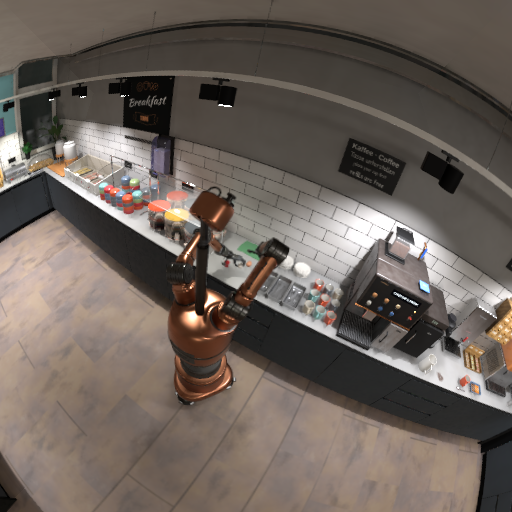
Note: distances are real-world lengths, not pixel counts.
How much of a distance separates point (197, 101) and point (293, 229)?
1400 millimetres

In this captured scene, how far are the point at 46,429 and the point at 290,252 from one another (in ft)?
9.161

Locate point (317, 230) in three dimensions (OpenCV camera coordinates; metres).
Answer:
(0.492, -0.204, 1.874)

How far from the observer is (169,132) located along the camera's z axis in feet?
6.654

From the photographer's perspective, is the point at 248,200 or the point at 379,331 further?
the point at 248,200

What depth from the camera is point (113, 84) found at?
129.7cm

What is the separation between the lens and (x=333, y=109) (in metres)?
1.344

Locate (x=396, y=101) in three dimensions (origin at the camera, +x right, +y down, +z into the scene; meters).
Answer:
(0.888, -0.976, 1.117)

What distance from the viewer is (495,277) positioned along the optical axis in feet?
4.094

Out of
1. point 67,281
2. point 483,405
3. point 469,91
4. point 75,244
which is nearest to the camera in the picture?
point 469,91

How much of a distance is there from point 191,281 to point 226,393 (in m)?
1.281

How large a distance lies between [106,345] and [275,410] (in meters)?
1.727

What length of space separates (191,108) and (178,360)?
2076mm

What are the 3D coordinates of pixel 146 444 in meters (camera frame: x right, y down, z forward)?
(-0.878, 1.512, 1.370)

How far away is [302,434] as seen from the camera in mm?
1687

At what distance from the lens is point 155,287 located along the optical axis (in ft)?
8.066

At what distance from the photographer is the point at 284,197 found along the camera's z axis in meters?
1.862

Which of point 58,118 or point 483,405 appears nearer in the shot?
point 483,405

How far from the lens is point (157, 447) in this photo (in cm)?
137.7

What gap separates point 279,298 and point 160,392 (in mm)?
1342

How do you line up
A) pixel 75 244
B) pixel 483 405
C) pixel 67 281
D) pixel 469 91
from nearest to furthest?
pixel 469 91
pixel 483 405
pixel 67 281
pixel 75 244

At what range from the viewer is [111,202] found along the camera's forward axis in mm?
2233

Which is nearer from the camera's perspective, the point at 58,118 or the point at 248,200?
the point at 248,200
